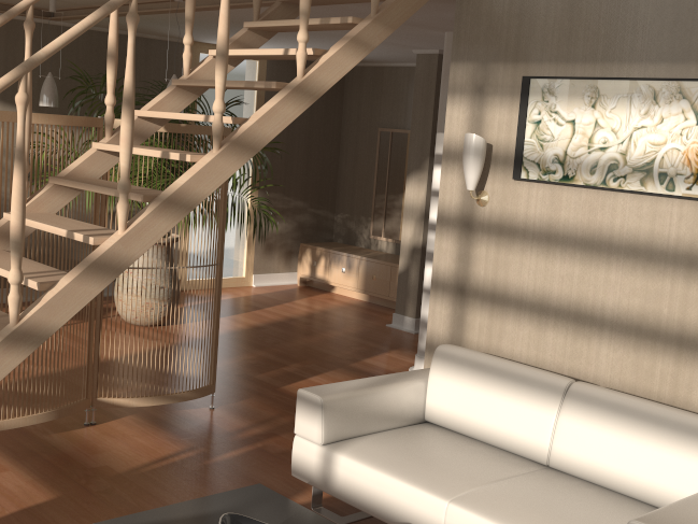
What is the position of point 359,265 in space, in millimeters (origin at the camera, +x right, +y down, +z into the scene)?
(107, 31, 9444)

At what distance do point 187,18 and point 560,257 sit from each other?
222 centimetres

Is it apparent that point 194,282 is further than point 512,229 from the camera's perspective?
Yes

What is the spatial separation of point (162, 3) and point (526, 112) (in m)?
3.30

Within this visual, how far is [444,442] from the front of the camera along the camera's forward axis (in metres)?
4.05

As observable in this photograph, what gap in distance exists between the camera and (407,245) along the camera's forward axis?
826 centimetres

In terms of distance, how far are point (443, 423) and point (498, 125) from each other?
1.46 m

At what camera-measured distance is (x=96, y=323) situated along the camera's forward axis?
16.7 feet

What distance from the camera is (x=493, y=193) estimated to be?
4.65 metres

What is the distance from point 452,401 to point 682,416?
106 centimetres

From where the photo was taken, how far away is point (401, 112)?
973cm

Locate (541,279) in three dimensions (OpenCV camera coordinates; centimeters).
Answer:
(90, 8, 446)

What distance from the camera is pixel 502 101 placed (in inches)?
181

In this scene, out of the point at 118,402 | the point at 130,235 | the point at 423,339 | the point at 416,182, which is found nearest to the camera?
the point at 130,235

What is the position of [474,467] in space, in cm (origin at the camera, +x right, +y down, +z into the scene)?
(50, 81, 377)

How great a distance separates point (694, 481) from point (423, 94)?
17.0 feet

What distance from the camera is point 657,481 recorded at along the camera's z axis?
3495 mm

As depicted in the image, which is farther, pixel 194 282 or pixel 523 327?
pixel 194 282

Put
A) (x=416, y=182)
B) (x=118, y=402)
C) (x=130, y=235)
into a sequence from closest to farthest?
(x=130, y=235) → (x=118, y=402) → (x=416, y=182)

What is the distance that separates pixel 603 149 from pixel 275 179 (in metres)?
6.07

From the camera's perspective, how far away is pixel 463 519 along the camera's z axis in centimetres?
339

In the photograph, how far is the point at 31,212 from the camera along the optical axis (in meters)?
4.44

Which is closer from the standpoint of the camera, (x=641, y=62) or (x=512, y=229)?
(x=641, y=62)
